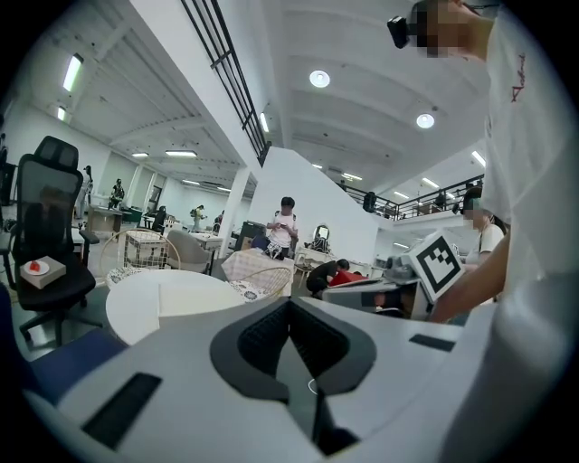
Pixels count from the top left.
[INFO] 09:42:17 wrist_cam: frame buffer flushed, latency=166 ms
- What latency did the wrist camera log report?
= 166 ms
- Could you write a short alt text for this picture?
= A wide-angle view past a dark gripper into a bright, white-walled workspace with people, chairs and tables.
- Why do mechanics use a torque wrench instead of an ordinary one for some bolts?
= A torque wrench lets them tighten a bolt to a specific torque, so it is neither too loose nor overtightened.
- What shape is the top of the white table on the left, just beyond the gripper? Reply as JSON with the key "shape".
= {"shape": "round"}
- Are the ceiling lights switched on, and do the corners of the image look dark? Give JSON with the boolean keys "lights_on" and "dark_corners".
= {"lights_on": true, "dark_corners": true}
- Between the spot at pixel (338,134) and the box at (195,296), what's the distance? Report lengths in centimeters. Digits only.
= 708
- What's nearer the camera in this picture, the spot at pixel (338,134) or the box at (195,296)?
= box at (195,296)
